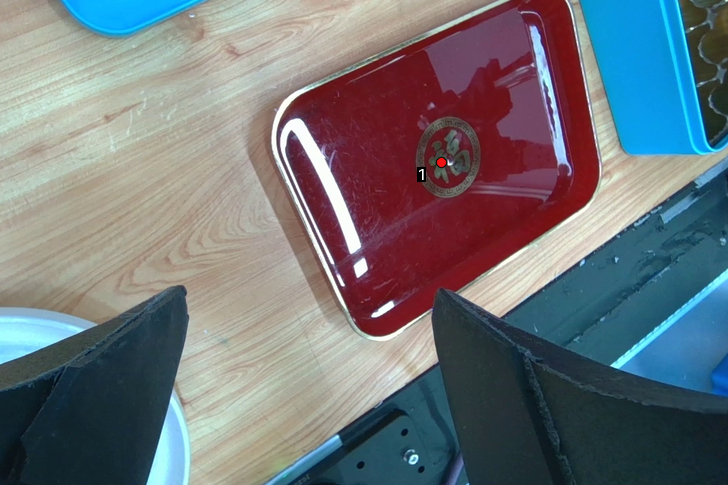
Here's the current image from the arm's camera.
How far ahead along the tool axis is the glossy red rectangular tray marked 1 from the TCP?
15.9 centimetres
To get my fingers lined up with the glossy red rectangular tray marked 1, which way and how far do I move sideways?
9.0 centimetres to the right
